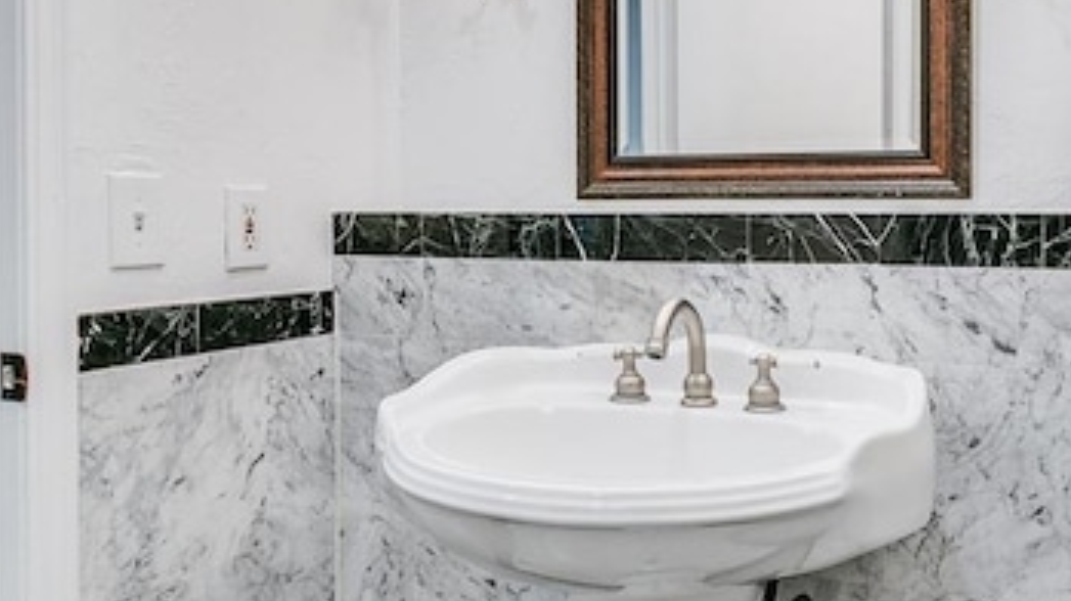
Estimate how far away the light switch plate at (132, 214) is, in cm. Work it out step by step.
Edges: (135, 171), (137, 270)
Actual size: about 13.3 cm
Size in the image = sqrt((137 - 135)^2 + (270 - 171)^2) = 99 px
Focal length: about 1010 px
Distance = focal length * actual size / size in the image = 1010 * 13.3 / 99 = 135.7 cm
